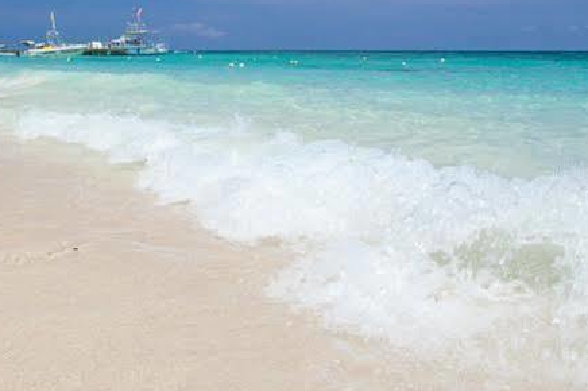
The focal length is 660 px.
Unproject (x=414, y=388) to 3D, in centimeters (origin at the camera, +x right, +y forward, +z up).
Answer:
(44, 289, -74)

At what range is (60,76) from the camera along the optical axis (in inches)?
1099

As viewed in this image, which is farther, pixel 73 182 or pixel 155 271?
pixel 73 182

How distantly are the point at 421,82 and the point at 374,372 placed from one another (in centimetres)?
2270

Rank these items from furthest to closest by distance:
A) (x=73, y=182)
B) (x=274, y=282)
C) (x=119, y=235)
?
(x=73, y=182) > (x=119, y=235) > (x=274, y=282)

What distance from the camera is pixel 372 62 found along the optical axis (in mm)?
63948

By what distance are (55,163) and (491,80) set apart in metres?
22.8

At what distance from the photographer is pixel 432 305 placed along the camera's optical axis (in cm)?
369

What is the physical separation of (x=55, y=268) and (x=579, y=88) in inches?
827

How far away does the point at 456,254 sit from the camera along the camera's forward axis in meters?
4.48

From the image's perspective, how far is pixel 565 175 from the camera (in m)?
5.99

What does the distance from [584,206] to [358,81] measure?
69.6 ft

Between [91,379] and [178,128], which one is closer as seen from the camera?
[91,379]

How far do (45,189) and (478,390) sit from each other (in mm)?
4442

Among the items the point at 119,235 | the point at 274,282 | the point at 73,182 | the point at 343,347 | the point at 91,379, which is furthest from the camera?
the point at 73,182

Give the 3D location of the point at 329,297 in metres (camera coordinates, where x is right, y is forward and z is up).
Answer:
(0.16, 3.76, -0.53)

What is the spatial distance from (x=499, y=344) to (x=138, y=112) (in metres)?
10.5

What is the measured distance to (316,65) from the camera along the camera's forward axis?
173ft

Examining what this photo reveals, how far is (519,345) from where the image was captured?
337 centimetres

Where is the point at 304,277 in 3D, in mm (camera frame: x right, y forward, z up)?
(31, 4074, -465)

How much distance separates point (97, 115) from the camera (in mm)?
11724

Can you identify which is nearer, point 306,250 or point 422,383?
point 422,383

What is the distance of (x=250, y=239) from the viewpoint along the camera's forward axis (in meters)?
4.89
